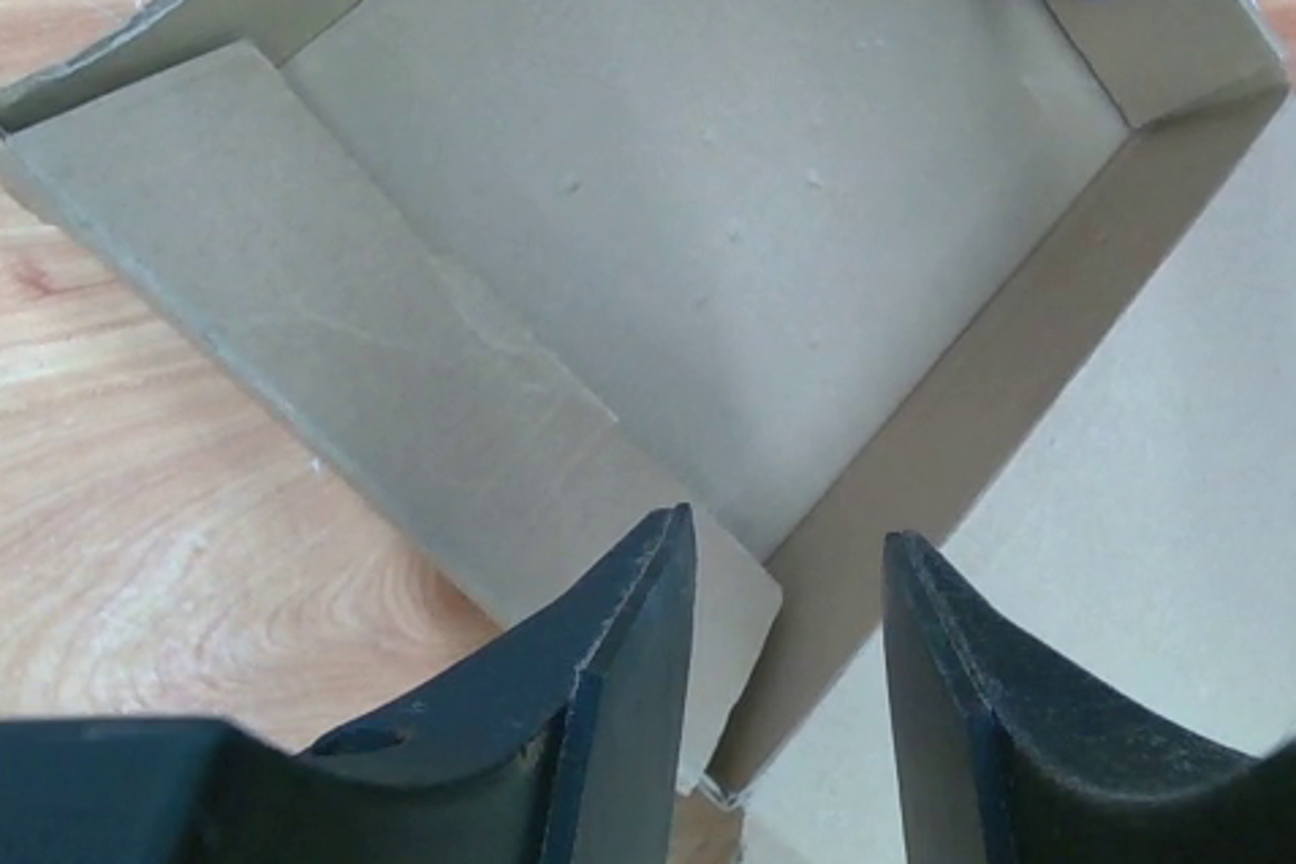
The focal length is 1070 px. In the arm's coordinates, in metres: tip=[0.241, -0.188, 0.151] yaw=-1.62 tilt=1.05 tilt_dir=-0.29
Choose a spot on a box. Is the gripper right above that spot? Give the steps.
Box: pixel (694, 129)
Spot straight below the gripper: (586, 537)
Gap right in the picture ≈ 0.024 m
Gap up in the picture ≈ 0.113 m
Picture right, in the arm's axes = (cos(yaw), sin(yaw)) = (cos(-1.62), sin(-1.62)) = (-0.049, -0.999)
Picture up, in the arm's axes = (-sin(yaw), cos(yaw)) = (0.999, -0.049)
Move = gap right · picture right + gap up · picture up = 0.024 · (-0.049, -0.999) + 0.113 · (0.999, -0.049) = (0.112, -0.030) m
Target = tip + move = (0.241, -0.188) + (0.112, -0.030) = (0.353, -0.218) m
Length of the move = √(0.112² + (-0.030)²) = 0.116 m
Lined up (within 0.02 m)? 0.116 ≥ 0.02, so no
